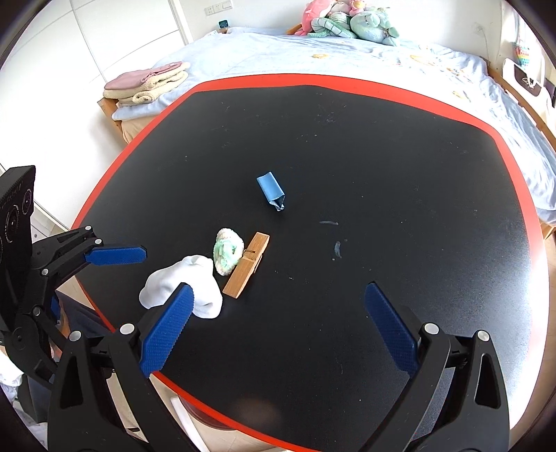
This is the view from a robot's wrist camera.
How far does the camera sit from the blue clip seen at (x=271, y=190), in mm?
183 mm
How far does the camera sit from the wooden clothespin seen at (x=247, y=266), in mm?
159 mm
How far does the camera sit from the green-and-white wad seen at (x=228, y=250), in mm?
162 mm
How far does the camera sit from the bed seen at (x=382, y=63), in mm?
531 mm
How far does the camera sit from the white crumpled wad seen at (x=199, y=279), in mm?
135 mm
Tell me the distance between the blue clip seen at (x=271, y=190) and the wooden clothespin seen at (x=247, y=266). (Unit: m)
0.068 m
